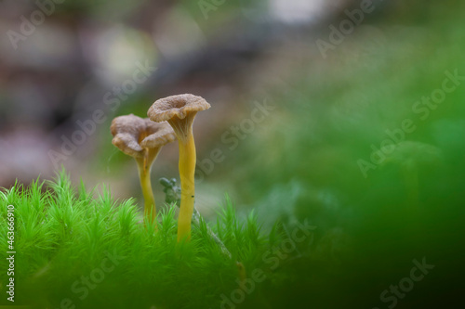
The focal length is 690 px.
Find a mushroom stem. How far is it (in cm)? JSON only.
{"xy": [186, 185], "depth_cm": 28.5}
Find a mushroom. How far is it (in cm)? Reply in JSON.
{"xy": [186, 143], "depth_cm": 27.9}
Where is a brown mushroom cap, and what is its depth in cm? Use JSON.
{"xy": [139, 135], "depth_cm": 31.5}
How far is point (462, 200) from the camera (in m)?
0.175
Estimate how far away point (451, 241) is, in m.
0.177
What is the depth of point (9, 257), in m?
0.262
